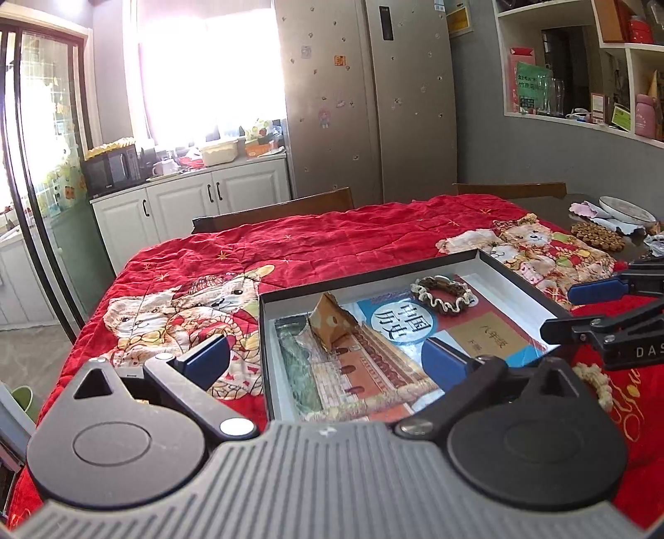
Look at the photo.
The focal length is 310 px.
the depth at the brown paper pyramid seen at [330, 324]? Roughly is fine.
12 inches
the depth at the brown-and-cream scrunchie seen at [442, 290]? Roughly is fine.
15 inches
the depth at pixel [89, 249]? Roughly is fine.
66 inches
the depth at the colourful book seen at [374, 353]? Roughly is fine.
12 inches
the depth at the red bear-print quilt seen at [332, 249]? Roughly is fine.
22 inches
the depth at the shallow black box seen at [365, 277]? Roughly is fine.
16 inches
